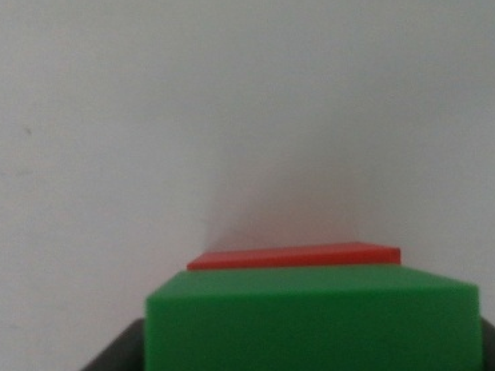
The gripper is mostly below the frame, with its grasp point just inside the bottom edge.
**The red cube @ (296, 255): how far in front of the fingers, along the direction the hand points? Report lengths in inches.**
2.4

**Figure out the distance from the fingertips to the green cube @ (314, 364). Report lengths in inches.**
1.0

